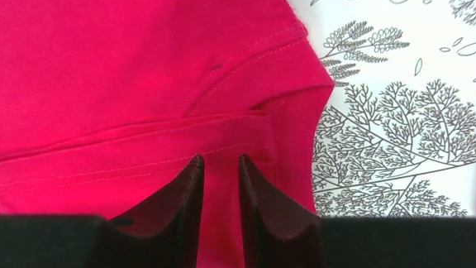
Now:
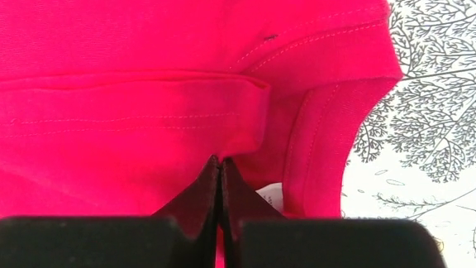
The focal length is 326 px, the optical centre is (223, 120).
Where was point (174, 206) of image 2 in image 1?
on the gripper
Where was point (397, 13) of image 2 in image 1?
[320, 143]
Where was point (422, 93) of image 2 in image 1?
[353, 198]
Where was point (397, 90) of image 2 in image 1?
[333, 196]
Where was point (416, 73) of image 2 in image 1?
[345, 183]
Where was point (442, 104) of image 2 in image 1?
[371, 206]
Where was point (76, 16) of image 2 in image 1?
[85, 149]
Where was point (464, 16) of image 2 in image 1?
[370, 143]
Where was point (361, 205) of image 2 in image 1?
out of view
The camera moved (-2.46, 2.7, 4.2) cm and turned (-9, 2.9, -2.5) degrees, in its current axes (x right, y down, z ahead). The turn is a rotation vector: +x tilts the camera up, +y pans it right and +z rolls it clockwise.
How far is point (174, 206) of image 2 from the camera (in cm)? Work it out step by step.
In image 1: it moves with the camera, so can't triangulate
Estimated depth ≈ 8.7 cm
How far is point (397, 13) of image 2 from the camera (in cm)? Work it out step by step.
In image 1: (320, 143)
Lens distortion: small
Without the rotation = (320, 143) rotated by (9, -2.9, 2.5) degrees = (302, 96)
Parallax in x = 302 - 397 = -95 px
Pixels from centre = 302 - 223 = 79 px
Depth = (focal length × move right - pixels from centre × move ahead) / parallax = (326 × (-2.46) - 79 × 4.2) / (-95) = (-801.96 - 331.8) / (-95) = -1133.76 / (-95) = 11.9 cm
